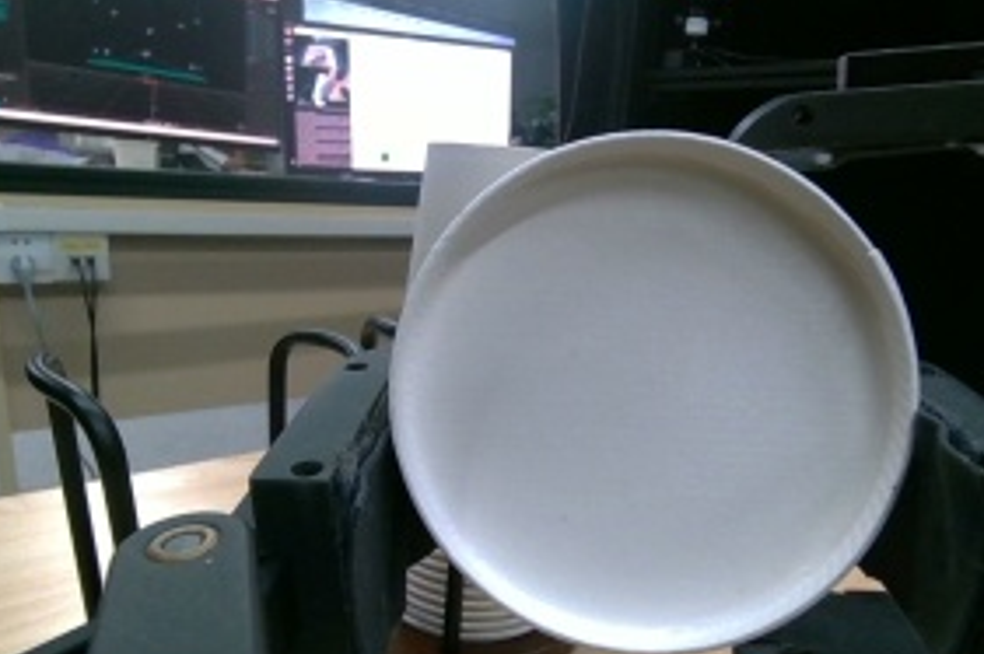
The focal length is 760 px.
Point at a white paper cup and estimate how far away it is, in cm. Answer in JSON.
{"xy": [656, 389], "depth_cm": 9.0}
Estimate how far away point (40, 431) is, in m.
1.347
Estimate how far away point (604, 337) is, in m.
0.091
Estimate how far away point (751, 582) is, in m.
0.085
